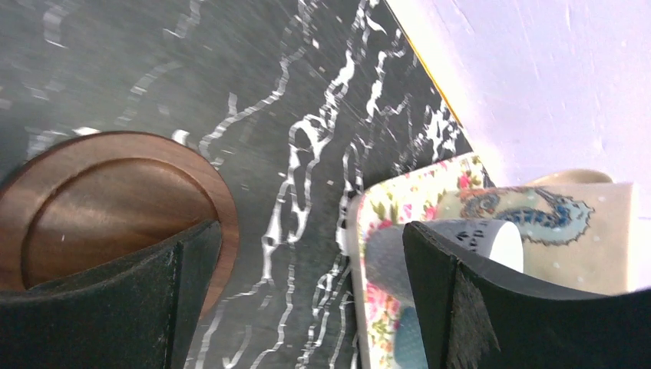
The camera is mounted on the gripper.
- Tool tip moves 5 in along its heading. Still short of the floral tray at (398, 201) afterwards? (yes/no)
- No
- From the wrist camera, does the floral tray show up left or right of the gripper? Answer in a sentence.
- For alignment with the floral tray, the direction of travel is right.
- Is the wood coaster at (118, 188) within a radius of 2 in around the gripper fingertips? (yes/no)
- No
